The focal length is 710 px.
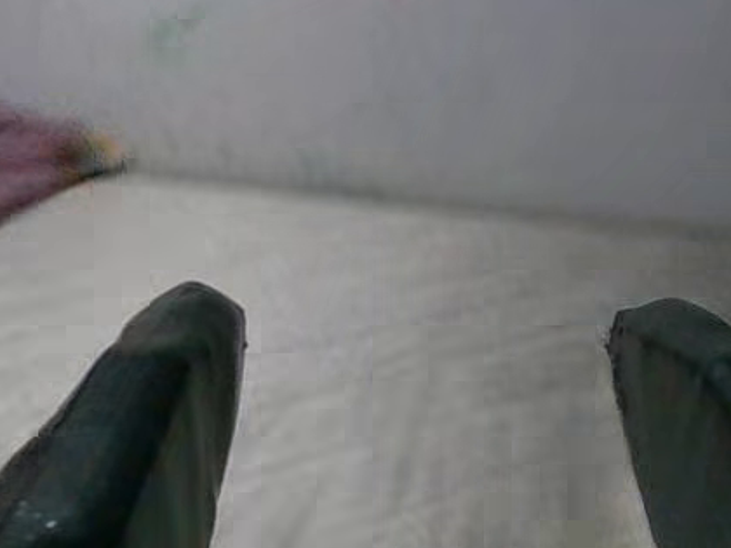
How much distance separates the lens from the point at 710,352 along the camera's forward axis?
7.7cm

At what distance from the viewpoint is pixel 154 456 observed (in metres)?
0.063

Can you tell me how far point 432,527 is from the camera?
0.627 metres

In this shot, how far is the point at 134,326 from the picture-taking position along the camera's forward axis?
8.2cm

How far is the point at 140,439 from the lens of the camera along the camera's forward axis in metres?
0.063

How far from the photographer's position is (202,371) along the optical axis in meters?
0.077

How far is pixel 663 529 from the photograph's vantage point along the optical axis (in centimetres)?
8.5

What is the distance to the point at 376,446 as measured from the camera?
72.0 centimetres

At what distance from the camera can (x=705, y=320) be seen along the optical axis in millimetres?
85
